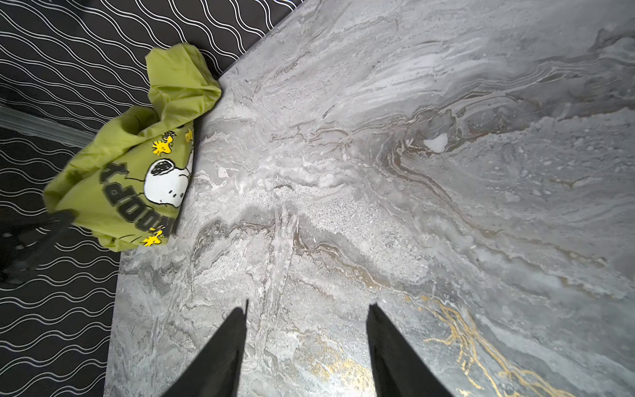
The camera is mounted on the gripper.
What is the distance between the surface at x=244, y=164 and the surface at x=339, y=322, measured point to point (cm)? Roughly is fine.
Answer:
28 centimeters
Less than 10 centimeters between the lens and the surface at x=345, y=133?
Answer:
no
which of the surface at x=339, y=322 and the surface at x=460, y=270 does the camera see from farther away
Answer:
the surface at x=339, y=322
How far from the camera would you say the surface at x=244, y=164 is (cm)? Roughly is fine.
Answer:
40 centimeters
Find the distance between the surface at x=339, y=284 and the camera. In cm, please. Roughly is fine.
Answer:
26 centimeters
